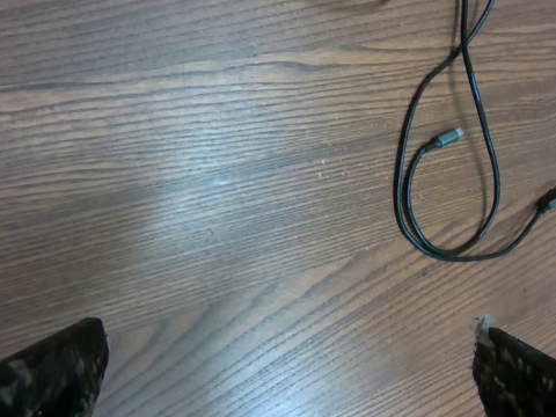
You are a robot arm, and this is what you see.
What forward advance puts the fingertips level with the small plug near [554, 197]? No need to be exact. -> roughly 28 centimetres
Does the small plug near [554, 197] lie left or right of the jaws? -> right
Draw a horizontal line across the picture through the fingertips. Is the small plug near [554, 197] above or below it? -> above
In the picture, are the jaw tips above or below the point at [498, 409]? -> above
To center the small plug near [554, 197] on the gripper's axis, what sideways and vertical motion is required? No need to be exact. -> 26 centimetres right, 8 centimetres down
